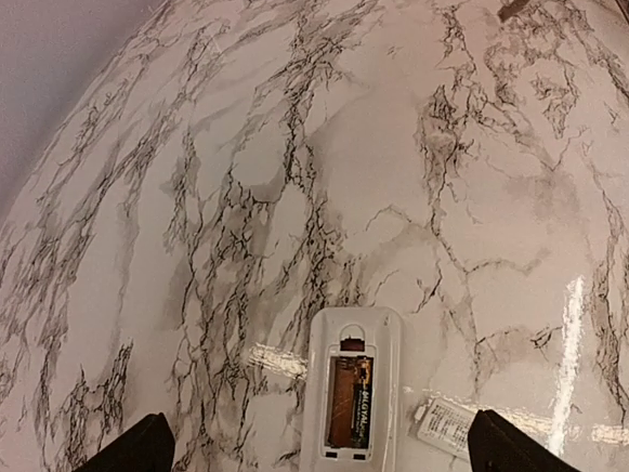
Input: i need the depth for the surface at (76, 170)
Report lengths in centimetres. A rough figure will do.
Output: ~35 cm
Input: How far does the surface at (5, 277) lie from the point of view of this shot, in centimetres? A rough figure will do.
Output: ~31 cm
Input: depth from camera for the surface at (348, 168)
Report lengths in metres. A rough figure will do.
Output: ~0.25 m
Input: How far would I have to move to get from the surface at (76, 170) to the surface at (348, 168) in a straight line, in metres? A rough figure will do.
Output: ~0.31 m
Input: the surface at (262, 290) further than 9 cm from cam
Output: Yes
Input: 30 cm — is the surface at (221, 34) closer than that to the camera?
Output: No
